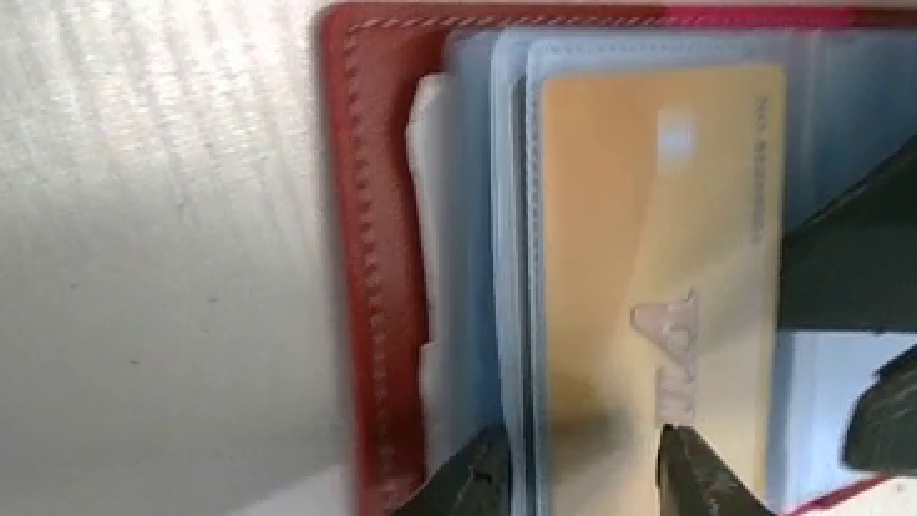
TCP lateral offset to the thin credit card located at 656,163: Right: 0.011 m
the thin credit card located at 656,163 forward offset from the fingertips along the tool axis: 0.033 m
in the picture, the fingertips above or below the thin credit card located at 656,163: Below
